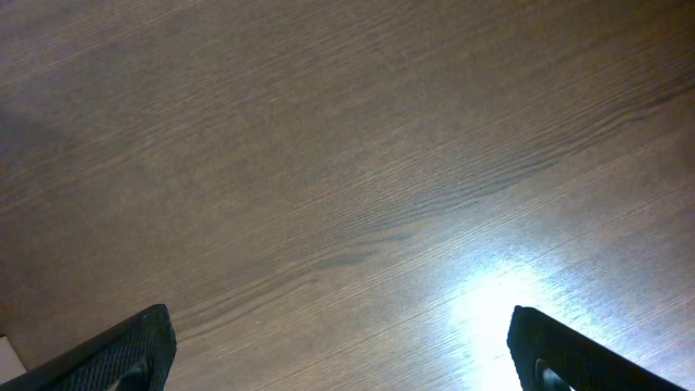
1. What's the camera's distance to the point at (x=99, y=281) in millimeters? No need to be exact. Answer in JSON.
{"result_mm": 318}
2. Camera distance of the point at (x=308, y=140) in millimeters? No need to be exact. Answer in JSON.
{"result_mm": 331}
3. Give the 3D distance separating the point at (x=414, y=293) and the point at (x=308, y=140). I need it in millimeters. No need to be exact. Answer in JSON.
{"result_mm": 179}
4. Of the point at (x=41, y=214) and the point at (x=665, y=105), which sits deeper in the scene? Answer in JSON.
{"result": "point at (x=665, y=105)"}
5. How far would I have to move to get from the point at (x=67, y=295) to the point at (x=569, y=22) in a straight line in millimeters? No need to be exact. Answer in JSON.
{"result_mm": 547}
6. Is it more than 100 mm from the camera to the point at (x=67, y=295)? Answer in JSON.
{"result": true}
